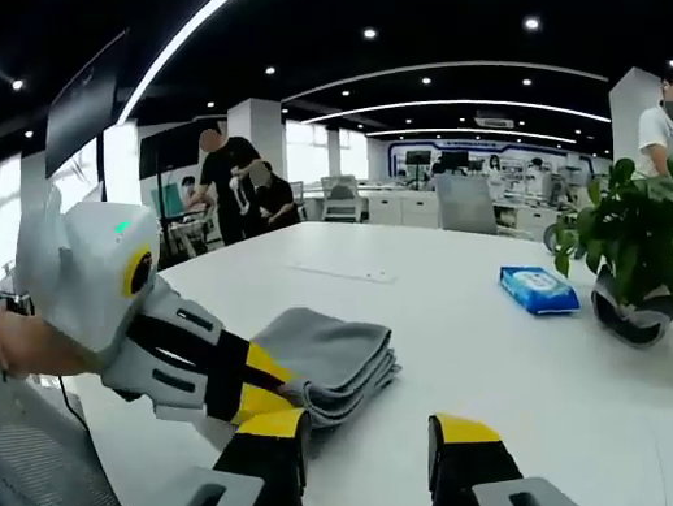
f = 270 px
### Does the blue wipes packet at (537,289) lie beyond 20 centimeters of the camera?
Yes

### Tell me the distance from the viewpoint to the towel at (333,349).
Roughly 27.7 centimeters

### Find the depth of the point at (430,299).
Roughly 45.8 centimeters

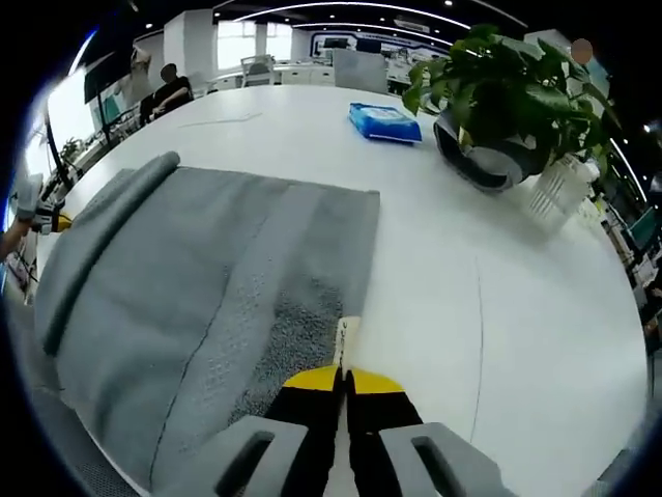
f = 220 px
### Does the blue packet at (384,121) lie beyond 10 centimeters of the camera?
Yes

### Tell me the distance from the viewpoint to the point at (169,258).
Roughly 15.4 centimeters

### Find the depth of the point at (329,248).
Roughly 16.8 centimeters

